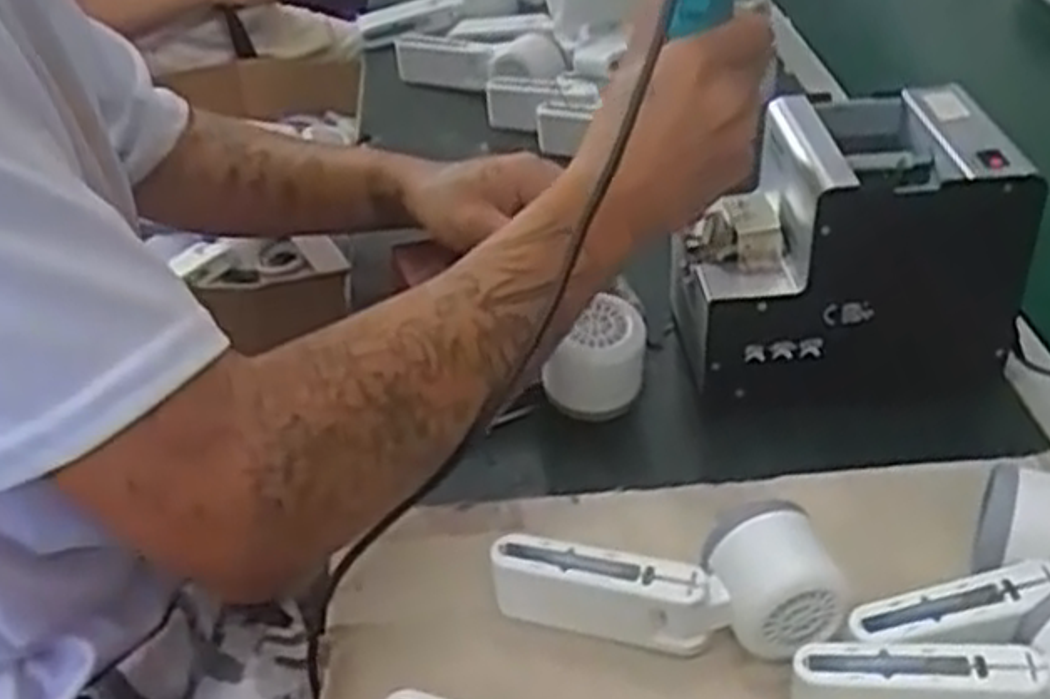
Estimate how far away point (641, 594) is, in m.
0.531
